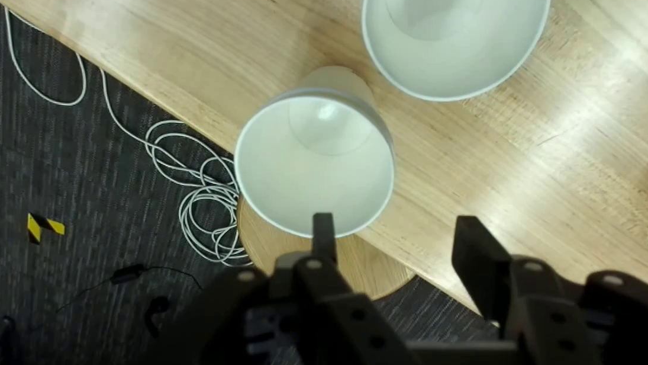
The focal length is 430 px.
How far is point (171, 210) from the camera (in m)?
1.55
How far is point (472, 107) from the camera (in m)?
0.29
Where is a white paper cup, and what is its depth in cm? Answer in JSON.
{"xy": [283, 158], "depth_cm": 24.0}
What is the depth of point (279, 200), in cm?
23.4
